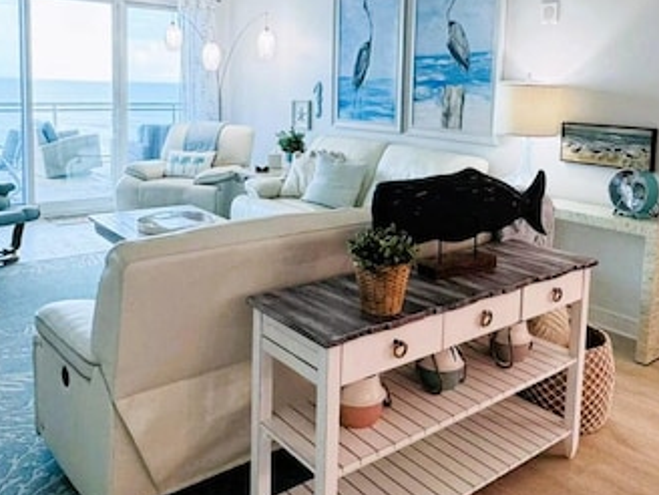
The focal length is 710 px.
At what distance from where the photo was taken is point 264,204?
18.2 ft

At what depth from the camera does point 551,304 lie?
101 inches

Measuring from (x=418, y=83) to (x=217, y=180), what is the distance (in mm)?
1892

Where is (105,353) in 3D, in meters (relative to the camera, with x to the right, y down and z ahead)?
(-0.67, 0.31, 2.06)

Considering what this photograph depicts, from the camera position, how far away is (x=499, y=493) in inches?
100

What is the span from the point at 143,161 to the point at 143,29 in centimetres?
156

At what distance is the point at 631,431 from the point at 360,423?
156 centimetres

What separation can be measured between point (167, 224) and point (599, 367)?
291 cm

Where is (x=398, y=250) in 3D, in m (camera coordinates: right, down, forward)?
(0.19, 0.01, 1.97)

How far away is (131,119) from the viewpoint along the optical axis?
7613mm

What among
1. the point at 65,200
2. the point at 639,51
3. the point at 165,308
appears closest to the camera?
the point at 165,308

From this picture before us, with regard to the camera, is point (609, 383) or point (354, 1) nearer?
point (609, 383)

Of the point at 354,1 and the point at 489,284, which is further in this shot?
the point at 354,1

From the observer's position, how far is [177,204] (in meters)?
6.06

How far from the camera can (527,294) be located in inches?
96.1

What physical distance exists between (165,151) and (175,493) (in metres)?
4.95

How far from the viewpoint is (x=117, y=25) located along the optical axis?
7311mm

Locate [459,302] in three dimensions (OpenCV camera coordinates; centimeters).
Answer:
(39, 17, 215)

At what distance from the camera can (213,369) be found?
7.37 ft

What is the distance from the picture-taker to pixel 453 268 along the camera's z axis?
2378 millimetres

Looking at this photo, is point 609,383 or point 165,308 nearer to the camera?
point 165,308

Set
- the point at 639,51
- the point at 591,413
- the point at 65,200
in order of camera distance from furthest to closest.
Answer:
the point at 65,200 > the point at 639,51 > the point at 591,413

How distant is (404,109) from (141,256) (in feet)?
13.4
